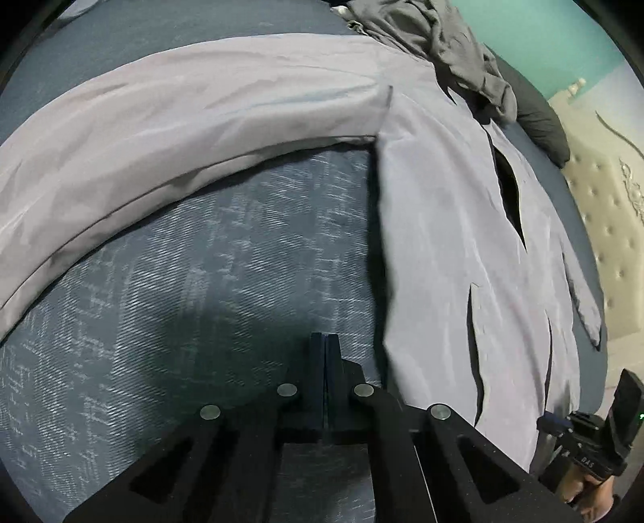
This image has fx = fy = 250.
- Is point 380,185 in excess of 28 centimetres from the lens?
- no
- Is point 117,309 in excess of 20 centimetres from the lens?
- no
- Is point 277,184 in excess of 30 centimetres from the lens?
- no
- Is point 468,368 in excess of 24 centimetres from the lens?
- no
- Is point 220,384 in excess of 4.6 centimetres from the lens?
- yes
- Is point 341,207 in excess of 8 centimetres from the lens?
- yes
